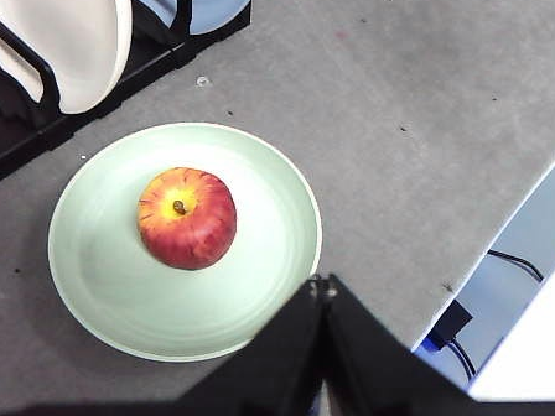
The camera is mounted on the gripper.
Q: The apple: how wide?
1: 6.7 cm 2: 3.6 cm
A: 1
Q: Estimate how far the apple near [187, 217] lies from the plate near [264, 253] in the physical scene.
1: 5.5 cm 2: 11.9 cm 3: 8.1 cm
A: 3
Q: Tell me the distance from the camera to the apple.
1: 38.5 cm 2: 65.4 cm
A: 1
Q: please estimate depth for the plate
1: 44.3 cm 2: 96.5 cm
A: 1
